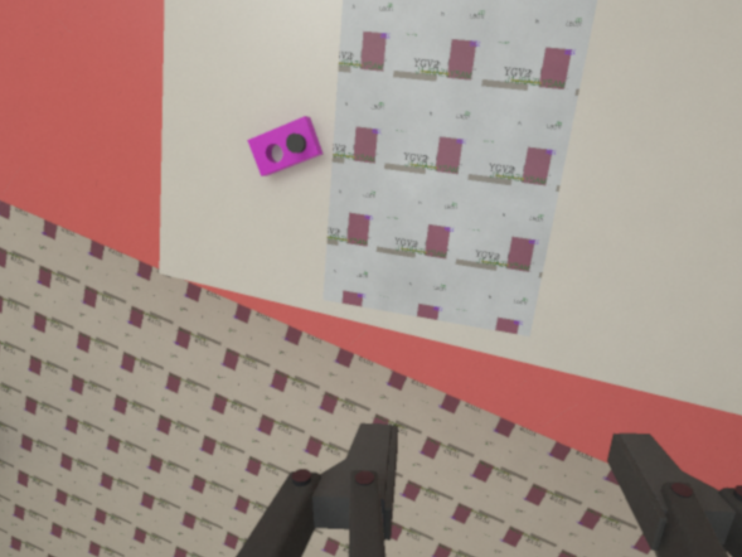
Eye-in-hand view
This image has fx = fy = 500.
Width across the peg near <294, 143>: 0.017 m
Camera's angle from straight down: 21 degrees
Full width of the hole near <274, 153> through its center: 0.017 m
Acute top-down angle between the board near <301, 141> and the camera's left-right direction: 20 degrees
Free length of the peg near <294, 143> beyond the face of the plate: 0.007 m
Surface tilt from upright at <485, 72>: 90 degrees
